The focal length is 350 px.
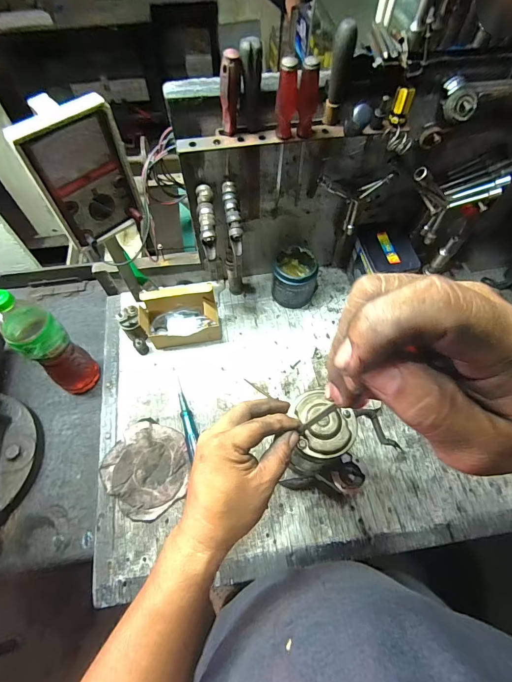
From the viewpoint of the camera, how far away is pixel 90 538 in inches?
23.11

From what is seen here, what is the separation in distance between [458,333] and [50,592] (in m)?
1.494

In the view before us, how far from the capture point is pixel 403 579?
54.5 cm

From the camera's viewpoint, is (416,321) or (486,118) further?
(486,118)

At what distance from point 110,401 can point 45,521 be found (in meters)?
0.223

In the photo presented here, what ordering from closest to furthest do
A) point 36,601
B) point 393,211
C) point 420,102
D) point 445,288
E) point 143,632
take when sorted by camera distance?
point 445,288 < point 143,632 < point 420,102 < point 393,211 < point 36,601

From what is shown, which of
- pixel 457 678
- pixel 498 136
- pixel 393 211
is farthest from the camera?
pixel 393 211

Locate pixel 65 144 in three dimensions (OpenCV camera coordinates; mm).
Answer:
(-238, -244, 436)

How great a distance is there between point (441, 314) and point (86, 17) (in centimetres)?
272.5

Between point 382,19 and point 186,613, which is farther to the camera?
point 382,19

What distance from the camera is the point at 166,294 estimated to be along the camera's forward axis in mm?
674

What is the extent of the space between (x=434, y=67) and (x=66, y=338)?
689 mm

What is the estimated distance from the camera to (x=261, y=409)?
1.192 ft

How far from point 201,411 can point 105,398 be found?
194 millimetres

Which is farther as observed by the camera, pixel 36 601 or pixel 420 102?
pixel 36 601

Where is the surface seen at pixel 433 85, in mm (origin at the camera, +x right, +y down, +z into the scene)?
(245, -353, 482)

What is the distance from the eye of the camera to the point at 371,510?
1.916ft

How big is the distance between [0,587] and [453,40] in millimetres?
1879

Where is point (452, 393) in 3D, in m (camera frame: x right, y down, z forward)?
(0.078, 0.021, 0.139)

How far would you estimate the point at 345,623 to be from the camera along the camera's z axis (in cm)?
28.5

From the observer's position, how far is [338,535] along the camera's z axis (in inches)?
22.38

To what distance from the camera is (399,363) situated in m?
0.143

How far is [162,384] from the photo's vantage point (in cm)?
68.7
